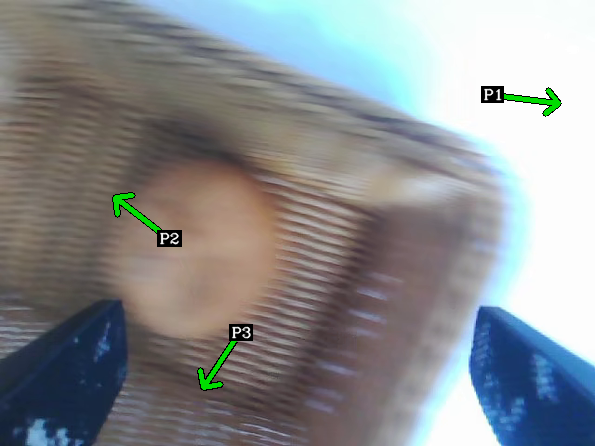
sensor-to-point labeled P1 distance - 26.1 cm
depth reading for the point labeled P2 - 25.2 cm
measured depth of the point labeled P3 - 25.7 cm
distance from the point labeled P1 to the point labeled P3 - 24.5 cm
